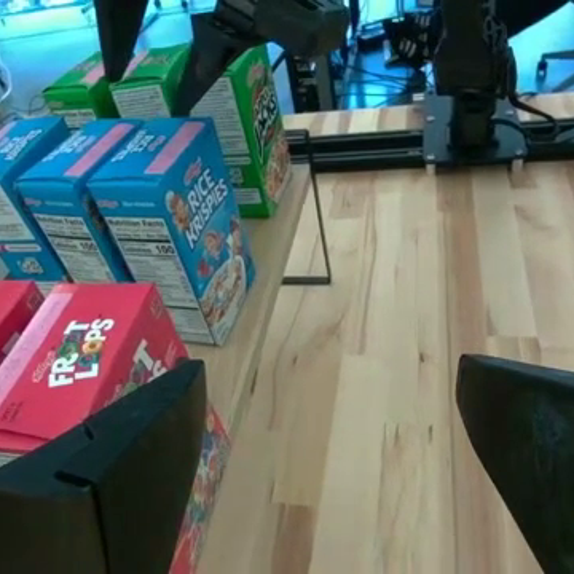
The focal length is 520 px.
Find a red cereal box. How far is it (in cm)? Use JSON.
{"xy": [98, 343], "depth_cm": 17.5}
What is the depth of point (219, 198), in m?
0.31
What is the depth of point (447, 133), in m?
0.70
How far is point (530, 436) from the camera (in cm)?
7.9
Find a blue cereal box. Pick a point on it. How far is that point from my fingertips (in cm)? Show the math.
Where the fingertips would meet: pixel (330, 382), depth ~ 11.0 cm
Blue cereal box: pixel (161, 185), depth ~ 25.3 cm
Ahead = object depth - fingertip depth = 25.3 - 11.0 = 14.3 cm
Right of the fingertips ~ -6.9 cm
Down from the fingertips ~ -7.1 cm
Distance = sqrt(ahead**2 + right**2 + down**2) = sqrt(14.3**2 + (-6.9)**2 + (-7.1)**2) = 17.4 cm
